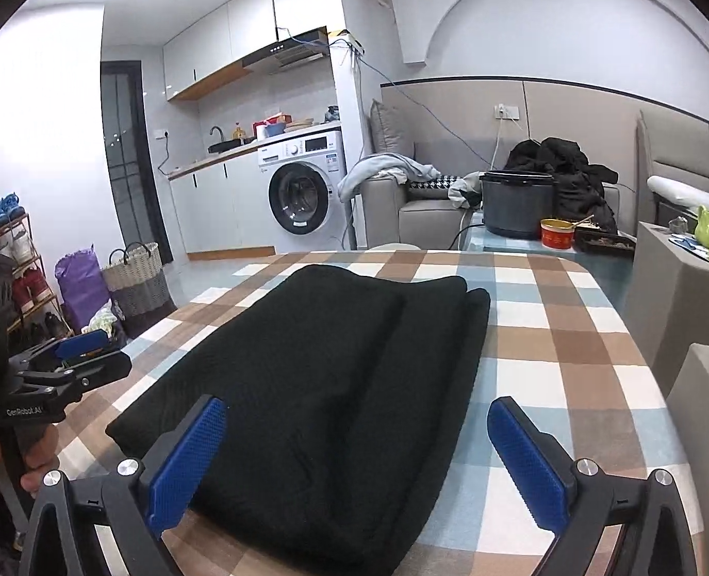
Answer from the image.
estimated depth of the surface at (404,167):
180 cm.
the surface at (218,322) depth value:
47 cm.
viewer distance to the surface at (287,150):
216 cm.
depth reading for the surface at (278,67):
255 cm.
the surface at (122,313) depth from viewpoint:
156 cm.
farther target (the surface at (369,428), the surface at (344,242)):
The surface at (344,242).
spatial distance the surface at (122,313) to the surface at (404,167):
194 cm.
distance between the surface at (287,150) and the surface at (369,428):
229 cm.
